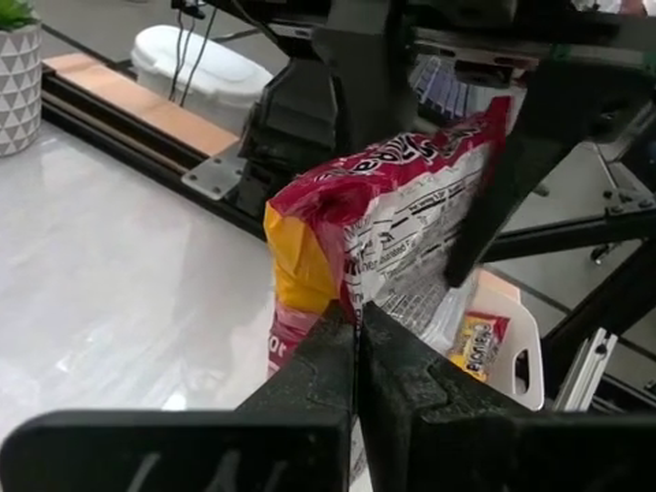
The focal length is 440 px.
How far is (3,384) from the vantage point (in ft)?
0.922

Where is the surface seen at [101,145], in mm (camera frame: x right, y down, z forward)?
(-261, -116, 499)

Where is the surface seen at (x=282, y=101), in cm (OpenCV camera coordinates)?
(-4.3, -13.4, 41.2)

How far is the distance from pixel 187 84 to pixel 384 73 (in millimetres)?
1244

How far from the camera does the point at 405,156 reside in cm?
12.1

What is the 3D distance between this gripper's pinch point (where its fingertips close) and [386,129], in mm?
77

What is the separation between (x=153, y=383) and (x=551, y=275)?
2.628 meters

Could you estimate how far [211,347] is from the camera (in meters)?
0.363

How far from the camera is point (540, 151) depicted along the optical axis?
136 millimetres

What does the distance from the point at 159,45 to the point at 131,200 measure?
106.6 cm

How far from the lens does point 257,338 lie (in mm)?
388

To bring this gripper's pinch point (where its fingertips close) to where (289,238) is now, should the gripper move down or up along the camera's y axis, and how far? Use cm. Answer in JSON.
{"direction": "up", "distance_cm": 2.2}

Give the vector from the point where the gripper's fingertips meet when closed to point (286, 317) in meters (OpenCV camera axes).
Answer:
(-0.017, -0.002, 0.003)

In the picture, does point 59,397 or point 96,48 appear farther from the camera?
point 96,48

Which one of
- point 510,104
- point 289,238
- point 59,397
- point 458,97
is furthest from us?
point 458,97

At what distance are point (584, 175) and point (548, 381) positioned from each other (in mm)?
4072

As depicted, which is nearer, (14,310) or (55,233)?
(14,310)

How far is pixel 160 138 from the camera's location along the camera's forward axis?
0.534 metres

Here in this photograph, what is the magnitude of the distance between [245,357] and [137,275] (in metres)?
0.124

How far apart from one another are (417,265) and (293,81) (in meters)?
0.324

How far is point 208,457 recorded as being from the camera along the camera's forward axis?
0.110ft

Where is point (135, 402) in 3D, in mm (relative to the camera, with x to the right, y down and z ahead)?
(-136, 111, 306)

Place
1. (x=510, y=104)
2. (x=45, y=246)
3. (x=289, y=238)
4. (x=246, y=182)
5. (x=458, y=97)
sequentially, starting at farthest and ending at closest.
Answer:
(x=458, y=97) → (x=246, y=182) → (x=45, y=246) → (x=510, y=104) → (x=289, y=238)

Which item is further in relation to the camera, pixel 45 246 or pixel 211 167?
pixel 211 167

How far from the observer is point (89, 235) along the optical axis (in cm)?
40.3

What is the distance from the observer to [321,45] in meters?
0.148

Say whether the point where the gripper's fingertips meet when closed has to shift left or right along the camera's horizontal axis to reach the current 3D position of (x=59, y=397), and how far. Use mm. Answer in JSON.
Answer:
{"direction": "left", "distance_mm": 188}
